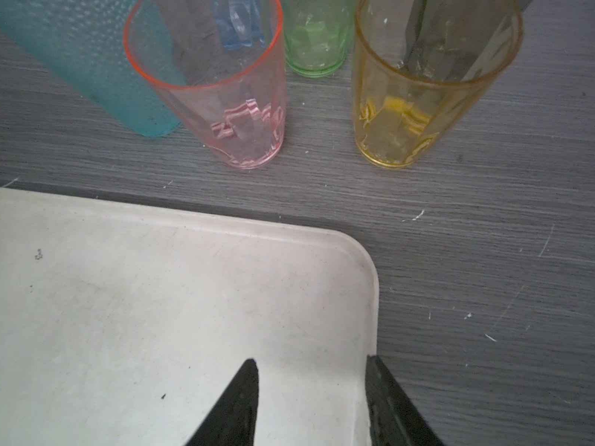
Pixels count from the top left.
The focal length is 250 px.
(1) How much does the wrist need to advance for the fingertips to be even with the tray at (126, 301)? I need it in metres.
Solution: 0.073 m
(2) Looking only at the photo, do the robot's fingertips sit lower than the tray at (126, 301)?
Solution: Yes
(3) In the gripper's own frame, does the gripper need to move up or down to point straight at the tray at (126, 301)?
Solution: Down
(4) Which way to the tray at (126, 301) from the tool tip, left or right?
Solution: Left
